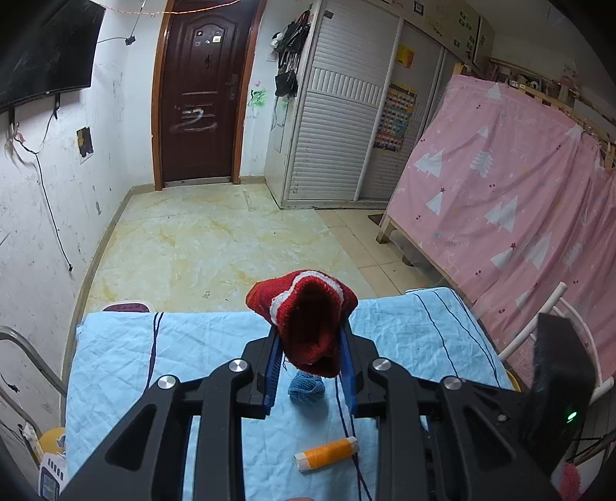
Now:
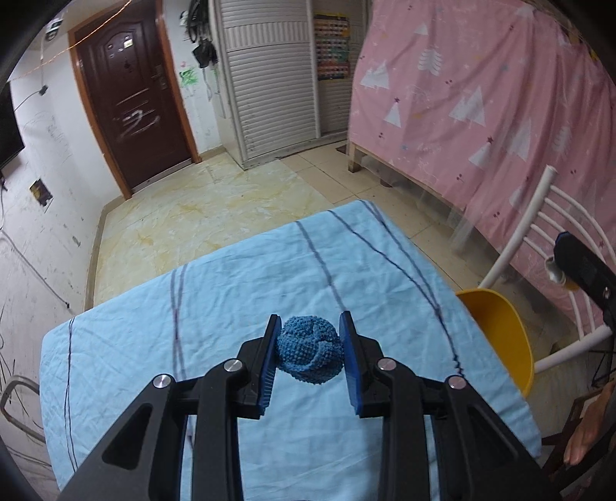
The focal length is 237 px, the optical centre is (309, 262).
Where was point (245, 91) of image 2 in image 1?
[309, 134]
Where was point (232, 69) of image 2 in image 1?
[305, 109]
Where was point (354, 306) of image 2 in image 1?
[456, 363]
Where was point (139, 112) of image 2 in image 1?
[201, 111]
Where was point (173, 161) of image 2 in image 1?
[212, 172]
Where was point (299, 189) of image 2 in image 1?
[329, 244]
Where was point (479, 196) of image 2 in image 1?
[491, 293]
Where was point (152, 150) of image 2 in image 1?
[198, 153]
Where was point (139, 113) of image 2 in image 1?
[200, 112]
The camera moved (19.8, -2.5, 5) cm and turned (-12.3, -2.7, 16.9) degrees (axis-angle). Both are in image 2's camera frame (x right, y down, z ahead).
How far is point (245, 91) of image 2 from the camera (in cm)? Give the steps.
In image 1: (309, 134)
Lens distortion: too large to triangulate
Depth ≈ 135.4 cm
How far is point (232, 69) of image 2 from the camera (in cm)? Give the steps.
In image 1: (305, 109)
Lens distortion: too large to triangulate
Depth ≈ 117.6 cm
